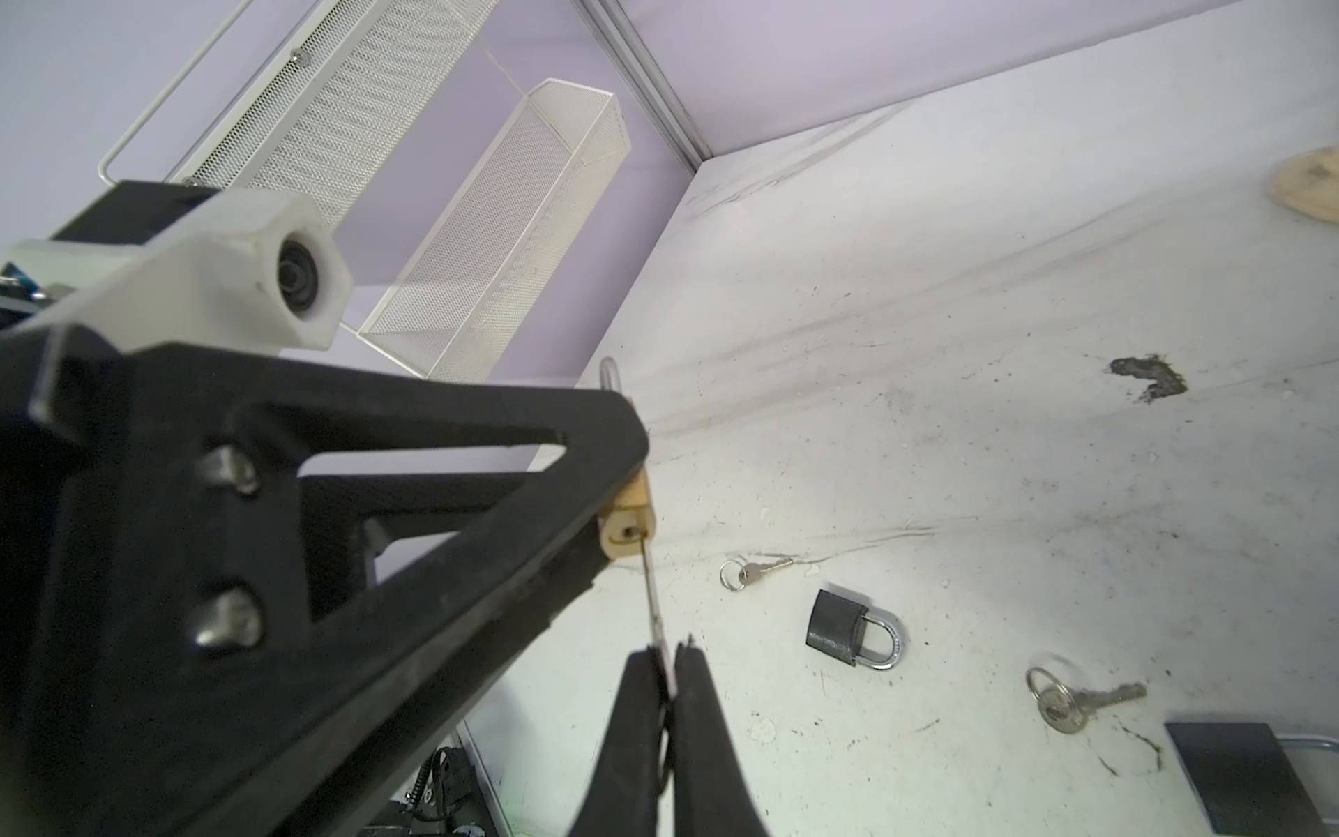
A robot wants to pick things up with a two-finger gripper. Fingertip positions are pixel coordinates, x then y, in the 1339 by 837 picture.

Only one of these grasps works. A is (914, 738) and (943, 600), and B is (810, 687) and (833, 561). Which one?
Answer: B

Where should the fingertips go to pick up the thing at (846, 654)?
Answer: [[845, 687], [868, 587]]

